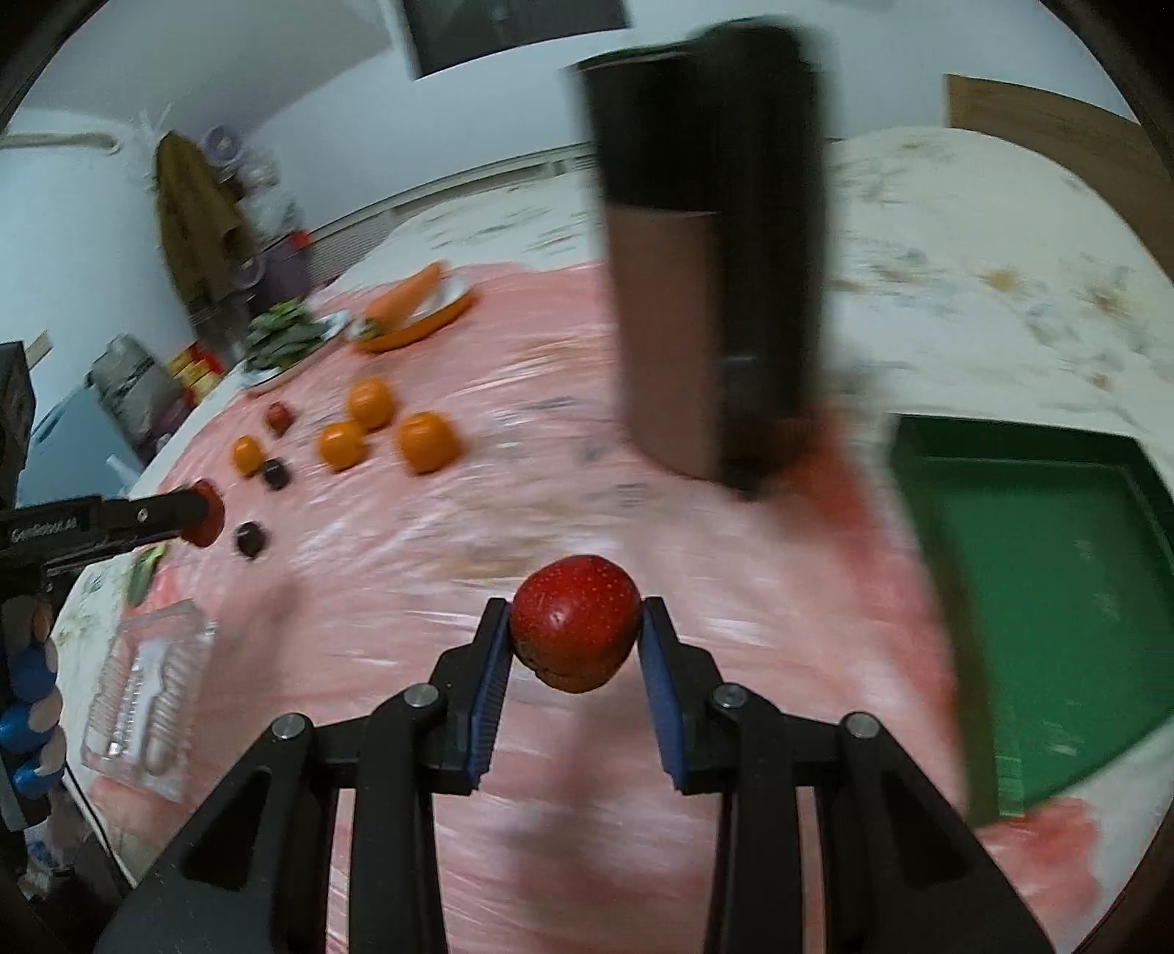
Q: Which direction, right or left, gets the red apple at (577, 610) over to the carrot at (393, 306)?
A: Left.
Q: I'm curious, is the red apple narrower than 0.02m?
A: No.
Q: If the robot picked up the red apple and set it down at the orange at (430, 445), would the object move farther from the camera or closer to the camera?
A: Farther.
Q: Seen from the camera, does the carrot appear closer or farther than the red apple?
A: Farther.
